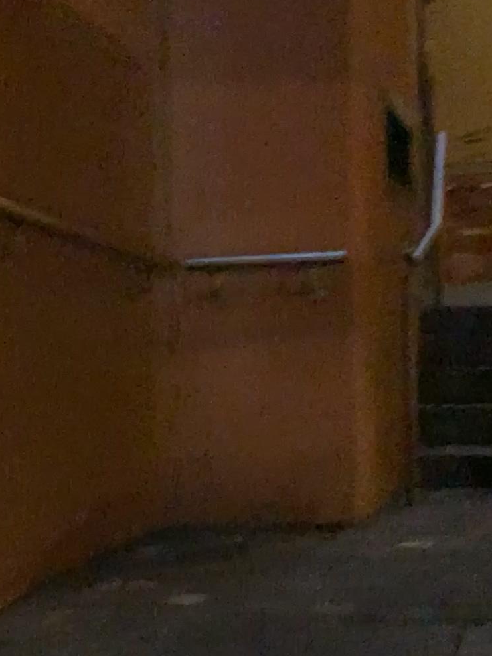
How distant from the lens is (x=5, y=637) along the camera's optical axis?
6.78ft

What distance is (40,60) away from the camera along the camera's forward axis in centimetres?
261

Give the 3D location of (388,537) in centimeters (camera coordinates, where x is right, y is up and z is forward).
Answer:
(40, -58, 293)

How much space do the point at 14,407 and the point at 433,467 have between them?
201cm

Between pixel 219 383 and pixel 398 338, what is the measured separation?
61 cm

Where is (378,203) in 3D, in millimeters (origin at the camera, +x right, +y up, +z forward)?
(414, 386, 3327)

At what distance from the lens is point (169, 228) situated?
3.35 meters

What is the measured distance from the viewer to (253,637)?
6.67ft

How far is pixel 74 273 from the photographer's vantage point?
2740 millimetres

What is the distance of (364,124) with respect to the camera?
329 centimetres

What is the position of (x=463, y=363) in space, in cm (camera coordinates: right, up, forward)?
(97, -16, 472)

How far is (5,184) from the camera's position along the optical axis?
7.98 feet

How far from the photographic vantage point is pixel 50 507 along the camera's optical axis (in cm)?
256

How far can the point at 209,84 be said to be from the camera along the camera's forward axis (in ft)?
11.1
